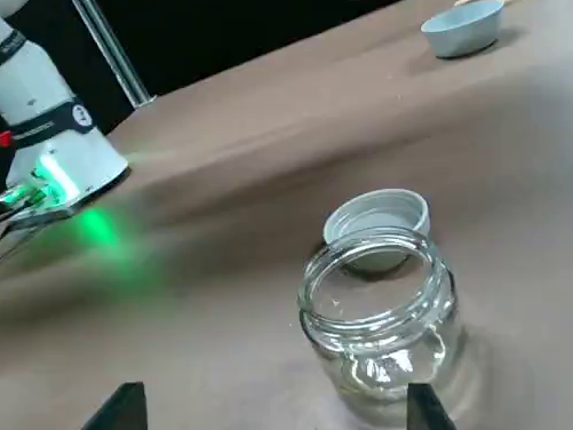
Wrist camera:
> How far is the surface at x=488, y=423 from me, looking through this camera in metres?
0.204 m
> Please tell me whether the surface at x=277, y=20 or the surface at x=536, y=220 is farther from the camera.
The surface at x=277, y=20
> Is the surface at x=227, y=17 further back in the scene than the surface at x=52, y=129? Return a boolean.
True
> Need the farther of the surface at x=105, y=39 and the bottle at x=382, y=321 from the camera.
The surface at x=105, y=39
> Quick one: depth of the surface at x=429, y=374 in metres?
0.232 m
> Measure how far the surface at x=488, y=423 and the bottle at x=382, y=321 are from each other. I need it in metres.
0.069 m
